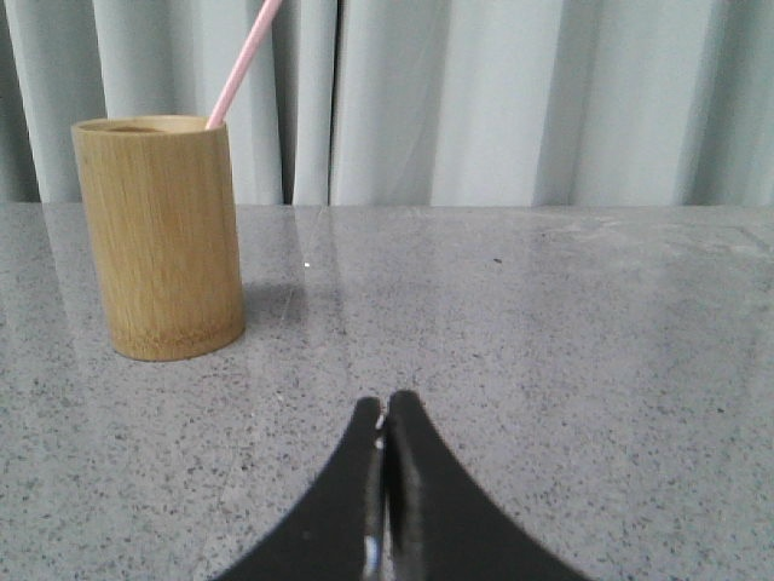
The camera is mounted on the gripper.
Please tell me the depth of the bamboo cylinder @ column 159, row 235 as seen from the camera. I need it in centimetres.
31.3 centimetres.

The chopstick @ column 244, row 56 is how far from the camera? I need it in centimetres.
33.2 centimetres.

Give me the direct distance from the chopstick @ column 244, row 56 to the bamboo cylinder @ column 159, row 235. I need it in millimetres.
110 millimetres.

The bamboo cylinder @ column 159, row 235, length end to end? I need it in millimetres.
148 millimetres.

